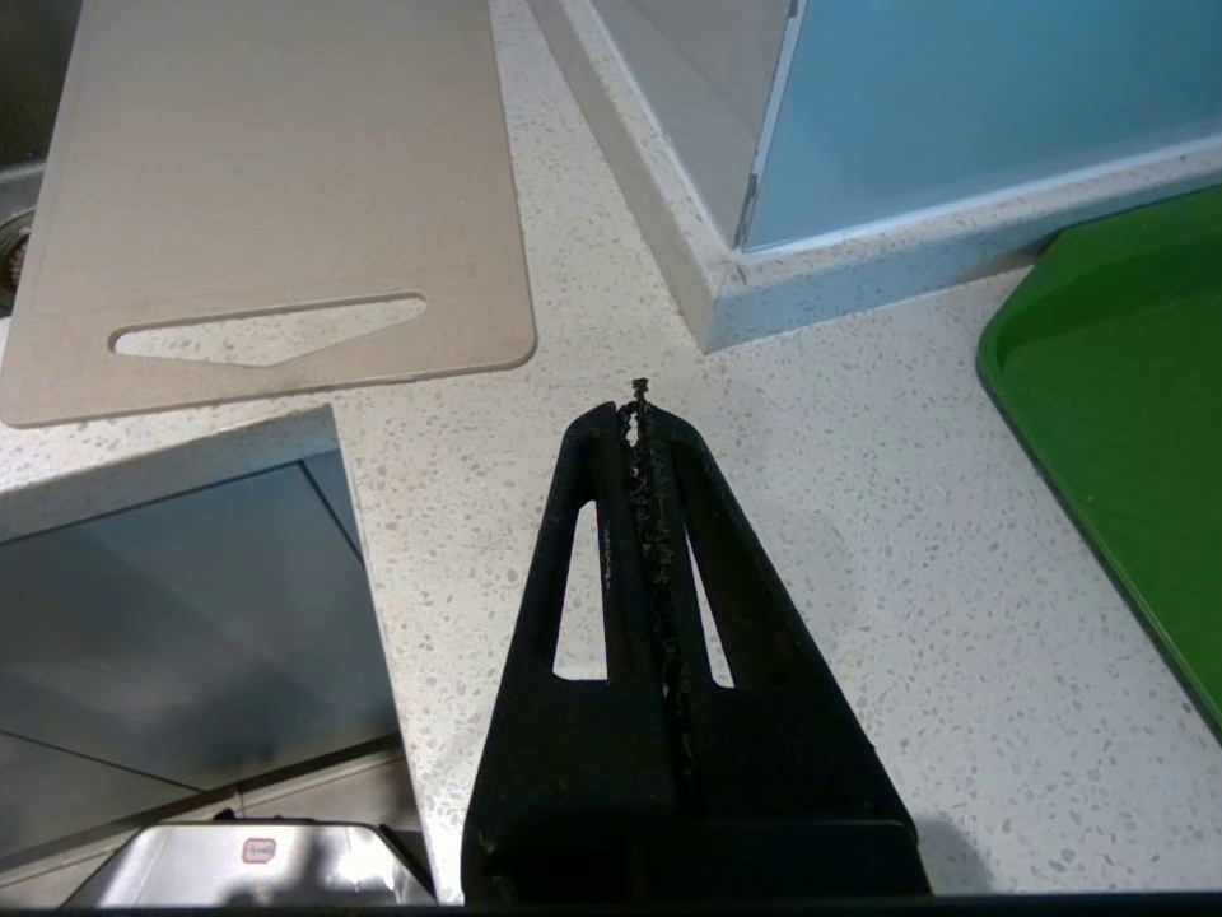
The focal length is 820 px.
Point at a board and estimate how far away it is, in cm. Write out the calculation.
Pixel: (270, 190)
Opposite edges: (36, 217), (510, 158)
Apparent size = sqrt((510 - 36)^2 + (217 - 158)^2) = 478 px
True size: about 23.7 cm
Distance from the camera = focal length * true size / apparent size = 820 * 23.7 / 478 = 40.7 cm
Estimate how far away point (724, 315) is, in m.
0.343
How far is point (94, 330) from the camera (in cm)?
37.2
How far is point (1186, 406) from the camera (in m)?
0.346
